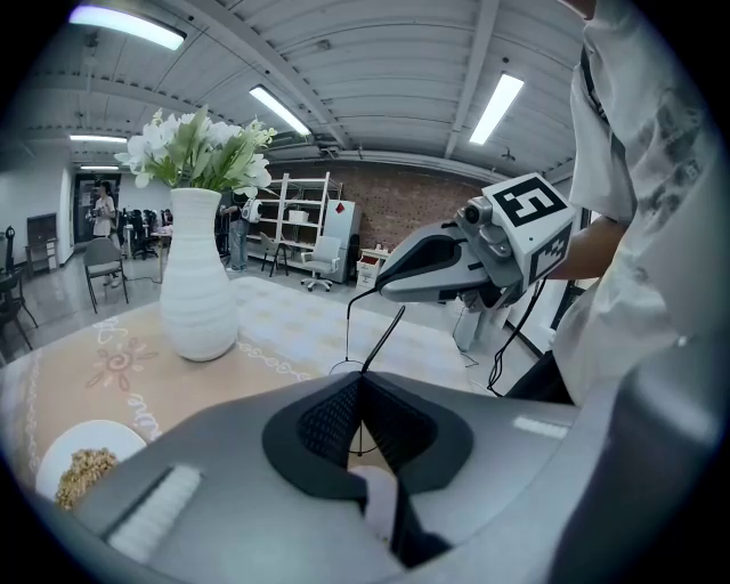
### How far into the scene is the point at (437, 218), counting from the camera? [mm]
The point at (437, 218) sits about 3069 millimeters away.

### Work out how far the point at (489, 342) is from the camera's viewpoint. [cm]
Its depth is about 203.0 centimeters.

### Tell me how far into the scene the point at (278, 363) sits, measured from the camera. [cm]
I'd estimate 20.7 centimeters.

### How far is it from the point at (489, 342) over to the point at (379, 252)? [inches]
93.1 inches

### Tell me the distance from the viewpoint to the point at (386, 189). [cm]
About 318.4 centimeters from the camera.

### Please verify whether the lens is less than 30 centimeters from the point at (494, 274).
yes

